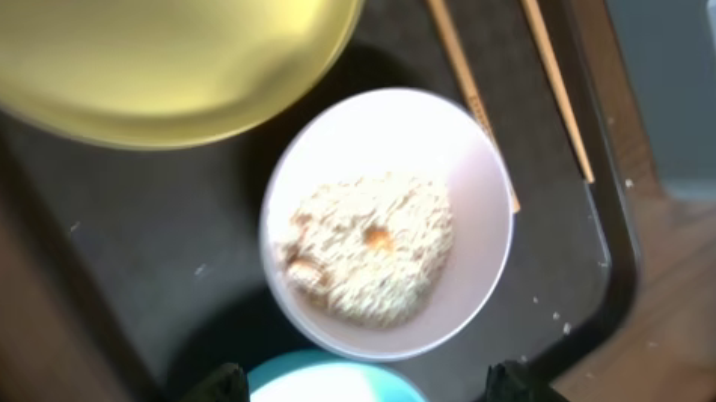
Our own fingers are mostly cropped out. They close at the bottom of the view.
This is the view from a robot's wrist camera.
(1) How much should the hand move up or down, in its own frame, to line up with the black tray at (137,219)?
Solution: 0.026 metres down
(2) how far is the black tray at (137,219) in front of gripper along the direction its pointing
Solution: 0.125 metres
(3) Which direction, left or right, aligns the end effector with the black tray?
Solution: left
